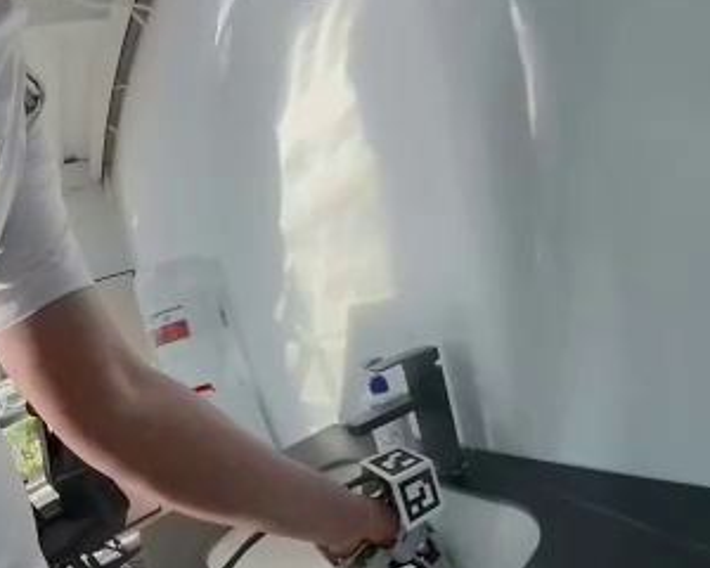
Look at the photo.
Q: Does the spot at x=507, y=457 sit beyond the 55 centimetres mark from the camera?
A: no
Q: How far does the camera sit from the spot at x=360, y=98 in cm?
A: approximately 59.5 centimetres
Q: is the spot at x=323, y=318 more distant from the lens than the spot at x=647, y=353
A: yes
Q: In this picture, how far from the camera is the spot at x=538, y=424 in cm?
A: approximately 40.3 centimetres
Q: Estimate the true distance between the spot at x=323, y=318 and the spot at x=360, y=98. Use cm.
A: approximately 41.9 centimetres
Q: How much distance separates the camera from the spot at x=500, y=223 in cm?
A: approximately 42.7 centimetres
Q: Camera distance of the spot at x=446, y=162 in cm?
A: approximately 48.2 centimetres
